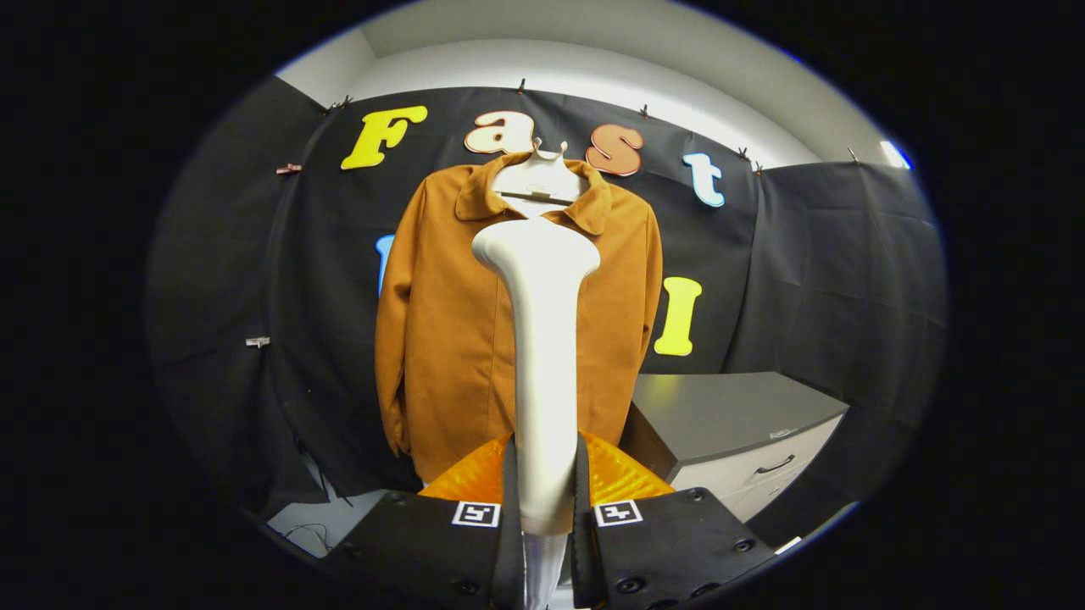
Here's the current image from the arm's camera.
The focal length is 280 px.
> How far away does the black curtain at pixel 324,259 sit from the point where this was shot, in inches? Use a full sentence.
Looking through the camera, the black curtain at pixel 324,259 is about 24.4in away.
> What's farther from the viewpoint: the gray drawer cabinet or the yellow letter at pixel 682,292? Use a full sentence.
Comparing the yellow letter at pixel 682,292 and the gray drawer cabinet, the more distant object is the yellow letter.
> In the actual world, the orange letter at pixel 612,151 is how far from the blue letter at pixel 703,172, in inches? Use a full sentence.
The estimated distance from the blue letter at pixel 703,172 to the orange letter at pixel 612,151 is 15.4in.
